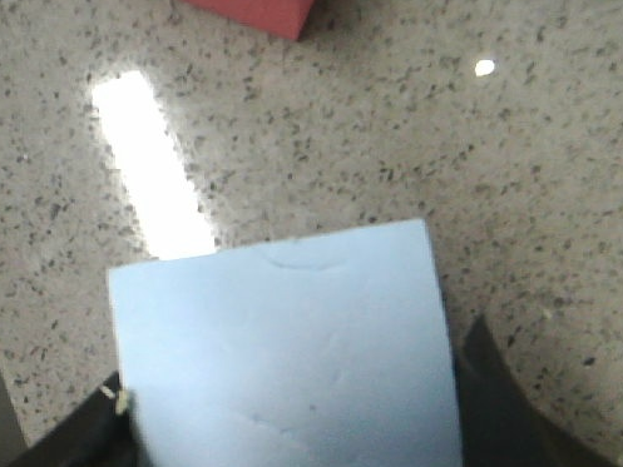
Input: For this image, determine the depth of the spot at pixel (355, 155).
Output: About 17.3cm from the camera.
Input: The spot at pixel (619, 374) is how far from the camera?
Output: 17.0cm.
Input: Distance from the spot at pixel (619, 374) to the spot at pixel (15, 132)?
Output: Estimated: 17.8cm.
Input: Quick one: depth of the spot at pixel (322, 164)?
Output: Somewhere near 17.3cm.
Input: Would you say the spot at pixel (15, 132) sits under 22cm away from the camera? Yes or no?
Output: Yes
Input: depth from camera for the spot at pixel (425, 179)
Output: It's 17.3cm away.
